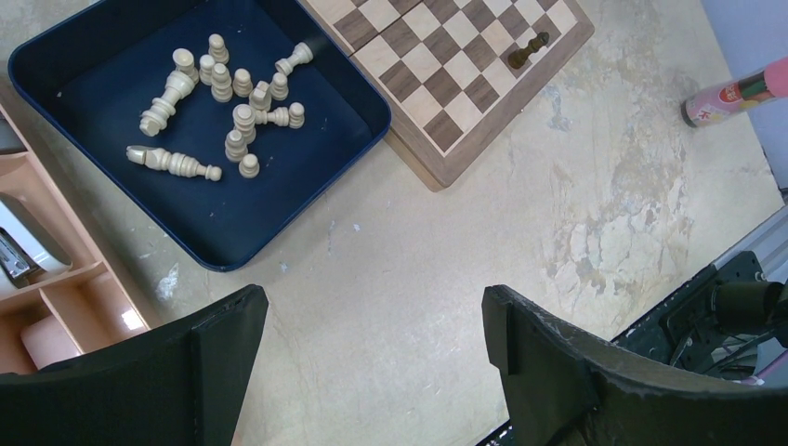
What distance separates the navy tray @ (88, 72) from the camera?
A. 293 mm B. 136 mm C. 633 mm D. 63 mm
A
Left or right: where is the navy tray @ (88, 72) relative to the jaws?
A. right B. left
B
In this wrist-cam shot, is the small dark pawn @ (518, 56) right of the fingers?
A. Yes B. No
A
Tell me if the board @ (427, 46) is further right than the fingers.
A. Yes B. No
A
How much further along its pointing direction must the tool tip go to reach the level of the small dark pawn @ (518, 56)?
A. 210 mm B. 315 mm
B
Depth of the board @ (427, 46) from the viewer?
A. 249 mm B. 375 mm
B
